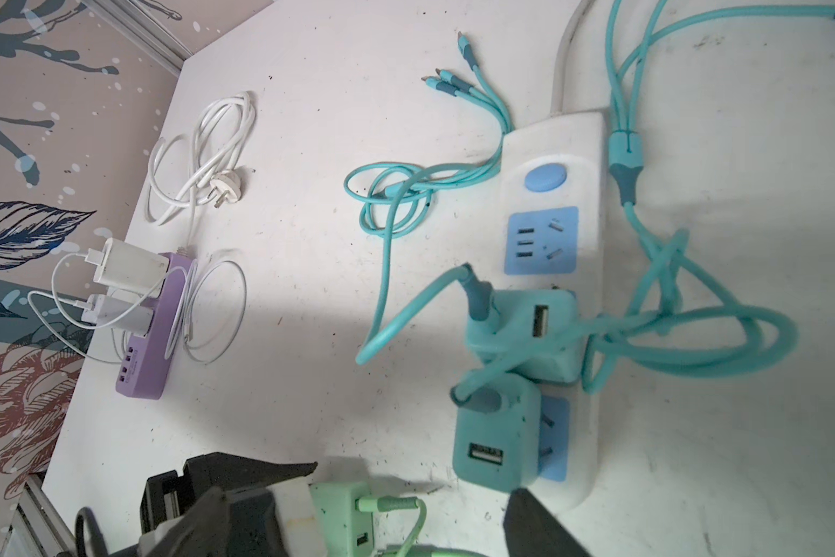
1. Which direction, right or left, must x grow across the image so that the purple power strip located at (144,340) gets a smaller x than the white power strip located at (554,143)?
right
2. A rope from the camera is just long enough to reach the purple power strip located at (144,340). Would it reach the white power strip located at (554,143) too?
yes
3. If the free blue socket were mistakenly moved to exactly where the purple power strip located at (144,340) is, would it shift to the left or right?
left
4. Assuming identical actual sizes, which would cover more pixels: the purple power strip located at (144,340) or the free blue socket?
the free blue socket
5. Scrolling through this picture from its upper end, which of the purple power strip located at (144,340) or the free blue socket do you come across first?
the free blue socket
